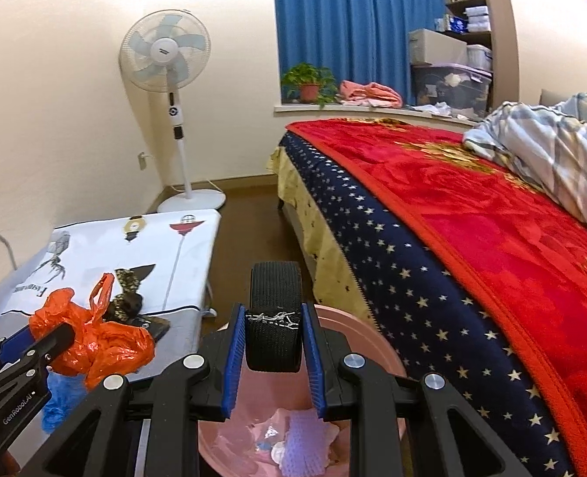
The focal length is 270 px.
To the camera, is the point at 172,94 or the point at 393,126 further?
the point at 172,94

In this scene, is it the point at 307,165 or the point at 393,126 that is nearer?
the point at 307,165

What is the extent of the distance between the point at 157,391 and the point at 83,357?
5.95 inches

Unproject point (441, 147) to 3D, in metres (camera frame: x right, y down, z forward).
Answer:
(0.446, -0.273, 0.686)

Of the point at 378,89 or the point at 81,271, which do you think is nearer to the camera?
the point at 81,271

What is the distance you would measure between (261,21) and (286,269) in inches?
64.56

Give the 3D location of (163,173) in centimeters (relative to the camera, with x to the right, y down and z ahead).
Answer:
(-80.3, -41.5, 150.2)

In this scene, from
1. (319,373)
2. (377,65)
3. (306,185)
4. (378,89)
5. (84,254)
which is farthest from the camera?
(377,65)

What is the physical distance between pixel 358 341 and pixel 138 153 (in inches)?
52.64

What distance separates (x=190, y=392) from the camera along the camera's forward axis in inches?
2.50

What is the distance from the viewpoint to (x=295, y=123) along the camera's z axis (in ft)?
3.502

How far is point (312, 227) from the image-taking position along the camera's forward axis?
1.932ft

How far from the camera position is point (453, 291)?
0.673 ft

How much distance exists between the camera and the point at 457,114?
169.0 centimetres

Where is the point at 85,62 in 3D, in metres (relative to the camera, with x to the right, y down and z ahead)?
(-0.732, -0.653, 0.589)

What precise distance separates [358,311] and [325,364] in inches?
12.19

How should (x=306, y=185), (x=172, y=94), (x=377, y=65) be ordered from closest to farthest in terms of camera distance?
1. (x=306, y=185)
2. (x=172, y=94)
3. (x=377, y=65)

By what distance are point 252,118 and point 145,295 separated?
1361 millimetres

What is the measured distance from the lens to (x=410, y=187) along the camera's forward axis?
1.187 feet

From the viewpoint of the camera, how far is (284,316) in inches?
4.50

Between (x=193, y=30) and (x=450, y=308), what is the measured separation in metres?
1.367

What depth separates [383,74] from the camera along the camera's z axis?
196.8 cm

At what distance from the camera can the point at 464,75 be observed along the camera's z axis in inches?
58.88
